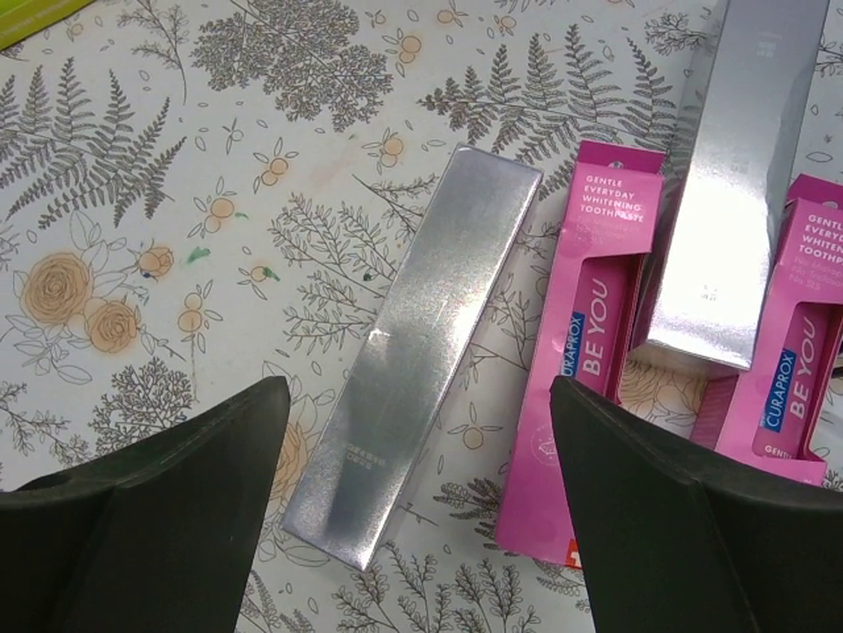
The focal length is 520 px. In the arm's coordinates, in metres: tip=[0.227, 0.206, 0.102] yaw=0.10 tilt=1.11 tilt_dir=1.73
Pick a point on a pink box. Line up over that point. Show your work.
Pink box: at (615, 183)
Spot straight below the gripper: (434, 401)
Offset right in the image ≈ 0.074 m
Offset up in the image ≈ 0.088 m
Image right, in the arm's axes = (cos(yaw), sin(yaw)) = (cos(0.10), sin(0.10)) = (0.995, 0.100)
Image up, in the arm's axes = (-sin(yaw), cos(yaw)) = (-0.100, 0.995)
Move = offset right * image right + offset up * image up = 0.074 * (0.995, 0.100) + 0.088 * (-0.100, 0.995) = (0.065, 0.095) m
Goal = tip + move = (0.227, 0.206) + (0.065, 0.095) = (0.292, 0.301) m
Length of the move = sqrt(0.065^2 + 0.095^2) = 0.115 m
Lined up before the move (within 0.02 m)? 0.115 >= 0.02, so no
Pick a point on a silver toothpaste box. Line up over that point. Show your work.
Silver toothpaste box: at (733, 152)
Spot straight below the gripper: (434, 401)
Offset right in the image ≈ 0.117 m
Offset up in the image ≈ 0.094 m
Image right, in the arm's axes = (cos(yaw), sin(yaw)) = (cos(0.10), sin(0.10)) = (0.995, 0.100)
Image up, in the arm's axes = (-sin(yaw), cos(yaw)) = (-0.100, 0.995)
Move = offset right * image right + offset up * image up = 0.117 * (0.995, 0.100) + 0.094 * (-0.100, 0.995) = (0.107, 0.105) m
Goal = tip + move = (0.227, 0.206) + (0.107, 0.105) = (0.334, 0.311) m
Length of the move = sqrt(0.107^2 + 0.105^2) = 0.150 m
Lined up before the move (within 0.02 m)? 0.150 >= 0.02, so no
